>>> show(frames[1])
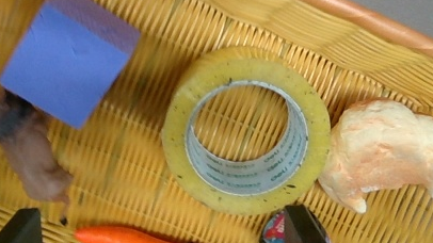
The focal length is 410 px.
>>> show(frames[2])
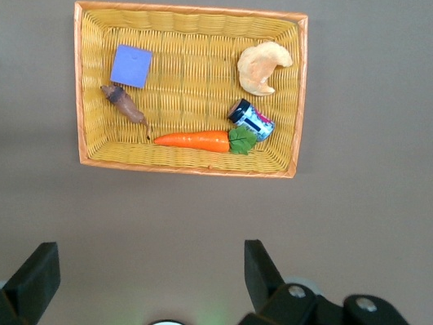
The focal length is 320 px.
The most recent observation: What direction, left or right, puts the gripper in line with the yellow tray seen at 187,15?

right

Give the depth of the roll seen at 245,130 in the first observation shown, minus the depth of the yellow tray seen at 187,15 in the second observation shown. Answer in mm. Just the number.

-205

